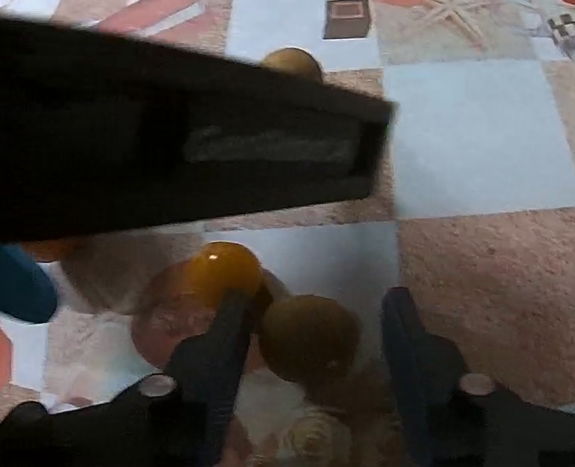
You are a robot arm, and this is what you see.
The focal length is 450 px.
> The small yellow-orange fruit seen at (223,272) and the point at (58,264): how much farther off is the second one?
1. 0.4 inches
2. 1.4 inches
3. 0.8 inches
2.
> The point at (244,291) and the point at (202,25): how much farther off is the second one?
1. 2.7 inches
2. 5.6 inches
1.
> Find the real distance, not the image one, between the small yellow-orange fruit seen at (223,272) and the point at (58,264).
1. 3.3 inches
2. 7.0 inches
1.
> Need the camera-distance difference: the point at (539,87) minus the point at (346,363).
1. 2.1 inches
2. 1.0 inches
2.
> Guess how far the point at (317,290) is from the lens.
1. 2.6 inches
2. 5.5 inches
2.
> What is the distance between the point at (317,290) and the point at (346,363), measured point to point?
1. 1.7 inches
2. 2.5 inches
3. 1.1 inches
3.
